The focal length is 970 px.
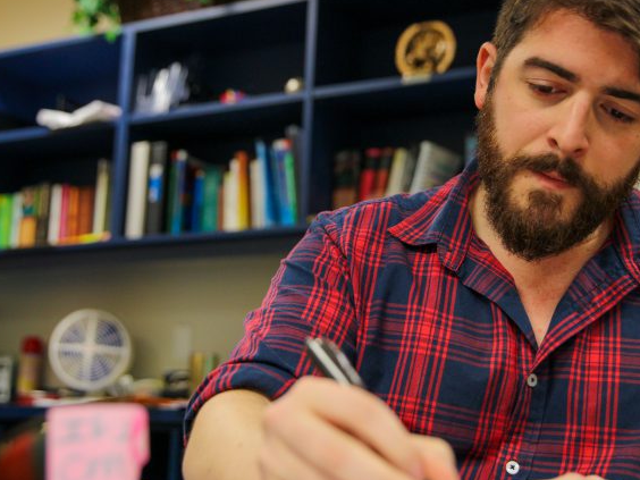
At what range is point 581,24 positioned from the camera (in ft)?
3.79

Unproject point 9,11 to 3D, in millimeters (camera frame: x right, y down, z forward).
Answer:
(-1300, -957, 4100)

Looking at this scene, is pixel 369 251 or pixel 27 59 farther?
pixel 27 59

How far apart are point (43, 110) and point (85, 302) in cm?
84

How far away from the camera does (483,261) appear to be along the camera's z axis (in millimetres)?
1185

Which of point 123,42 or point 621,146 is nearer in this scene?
point 621,146

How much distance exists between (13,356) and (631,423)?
118 inches

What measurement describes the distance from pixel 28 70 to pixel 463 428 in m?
3.04

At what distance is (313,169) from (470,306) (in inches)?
70.6

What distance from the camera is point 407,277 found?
1.19 m

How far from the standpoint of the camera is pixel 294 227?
113 inches

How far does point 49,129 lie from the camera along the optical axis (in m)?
3.35

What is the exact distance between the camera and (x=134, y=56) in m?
3.32

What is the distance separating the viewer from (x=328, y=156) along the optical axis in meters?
3.01

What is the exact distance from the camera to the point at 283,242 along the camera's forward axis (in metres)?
3.06

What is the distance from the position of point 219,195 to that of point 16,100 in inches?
45.9

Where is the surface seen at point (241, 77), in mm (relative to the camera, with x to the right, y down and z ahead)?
(-282, -582, 3478)

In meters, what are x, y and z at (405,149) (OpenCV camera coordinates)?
(0.27, -0.29, 3.04)

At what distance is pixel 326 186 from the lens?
297 cm

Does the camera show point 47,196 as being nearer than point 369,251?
No

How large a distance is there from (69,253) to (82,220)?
0.40ft
